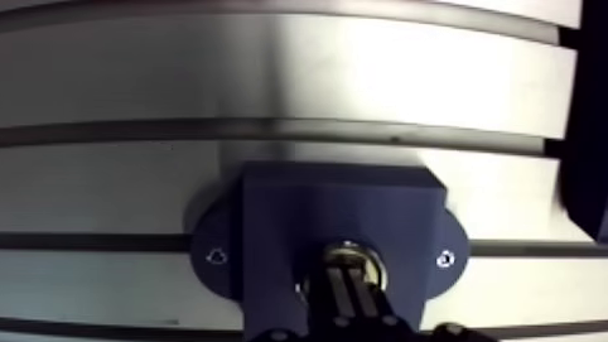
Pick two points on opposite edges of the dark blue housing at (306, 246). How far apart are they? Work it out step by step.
True size: about 11.7 cm
Opposite edges: (191, 255), (466, 234)
Size in pixels = sqrt((466 - 191)^2 + (255 - 234)^2) = 276 px
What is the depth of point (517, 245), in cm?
21.0
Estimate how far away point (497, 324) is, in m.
0.220
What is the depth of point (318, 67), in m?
0.171
